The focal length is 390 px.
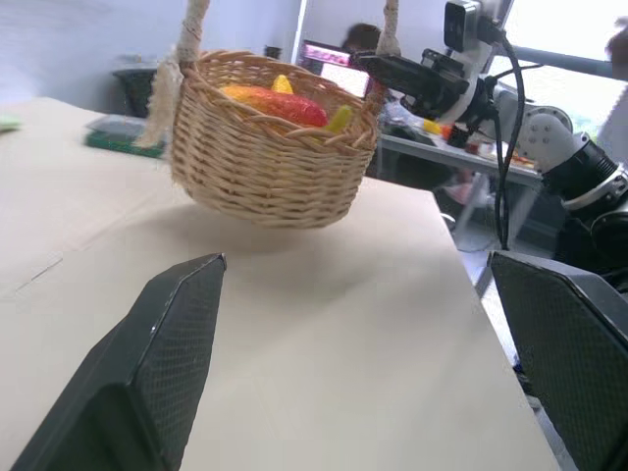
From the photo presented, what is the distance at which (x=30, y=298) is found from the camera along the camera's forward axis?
259 mm

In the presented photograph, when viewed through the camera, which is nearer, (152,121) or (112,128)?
(152,121)

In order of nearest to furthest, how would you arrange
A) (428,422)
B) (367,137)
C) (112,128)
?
1. (428,422)
2. (367,137)
3. (112,128)

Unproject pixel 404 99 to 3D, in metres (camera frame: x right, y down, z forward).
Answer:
(0.091, -0.138, 0.386)

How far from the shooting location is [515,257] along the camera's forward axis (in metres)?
0.091

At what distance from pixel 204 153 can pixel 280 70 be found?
19.1cm

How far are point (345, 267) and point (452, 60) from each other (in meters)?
0.226

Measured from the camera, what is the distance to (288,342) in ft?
0.904

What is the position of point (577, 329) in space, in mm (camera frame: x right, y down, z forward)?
(47, 16, 68)

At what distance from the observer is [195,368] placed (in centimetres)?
7.7

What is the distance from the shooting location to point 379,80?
0.365 meters

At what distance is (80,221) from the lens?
34.6cm

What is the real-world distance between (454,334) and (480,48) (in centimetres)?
27.0

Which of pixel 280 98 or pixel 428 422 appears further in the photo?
pixel 280 98

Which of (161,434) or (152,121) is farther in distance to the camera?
(152,121)

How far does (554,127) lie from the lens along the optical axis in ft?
1.267

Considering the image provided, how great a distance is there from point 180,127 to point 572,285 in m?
0.314

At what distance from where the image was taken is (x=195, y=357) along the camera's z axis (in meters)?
0.077

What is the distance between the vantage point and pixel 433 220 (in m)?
0.560

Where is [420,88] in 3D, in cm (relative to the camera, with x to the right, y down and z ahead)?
(10.1, -14.1, 36.5)

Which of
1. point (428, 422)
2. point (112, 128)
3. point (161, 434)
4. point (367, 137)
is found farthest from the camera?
point (112, 128)

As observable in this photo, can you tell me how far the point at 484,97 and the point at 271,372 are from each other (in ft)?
1.088

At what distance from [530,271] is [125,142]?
20.80 inches
